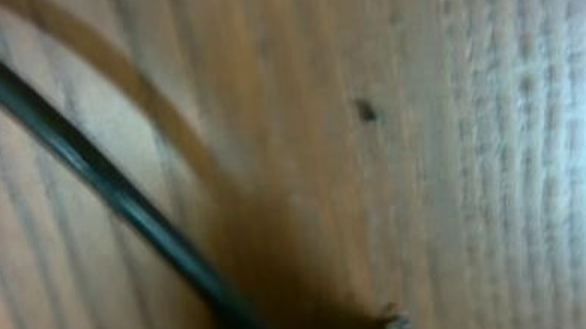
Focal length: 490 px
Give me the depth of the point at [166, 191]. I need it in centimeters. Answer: Somewhere near 8.5 centimeters.
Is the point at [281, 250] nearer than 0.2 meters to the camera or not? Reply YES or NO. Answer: YES
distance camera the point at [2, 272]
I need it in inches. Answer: Maybe 3.6 inches.
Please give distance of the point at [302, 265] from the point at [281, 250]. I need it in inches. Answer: Estimated: 0.2 inches.
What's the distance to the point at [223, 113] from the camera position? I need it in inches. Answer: The camera is 3.2 inches from the point at [223, 113].
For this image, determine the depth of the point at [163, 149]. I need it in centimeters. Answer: The camera is 8.3 centimeters from the point at [163, 149].
